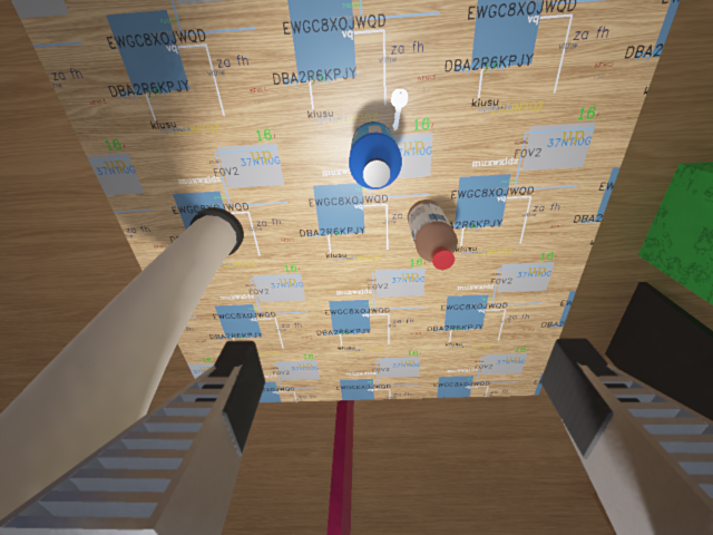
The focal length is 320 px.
Which way is the bottle at <432, 233> from the fingertips, left or right, and how far?
Right by 84 mm
Find: distance between gripper tips and the bottle at <374, 152>.
316 mm
what's the forward distance to the bottle at <432, 233> from the fingertips along the approach axis
341 mm
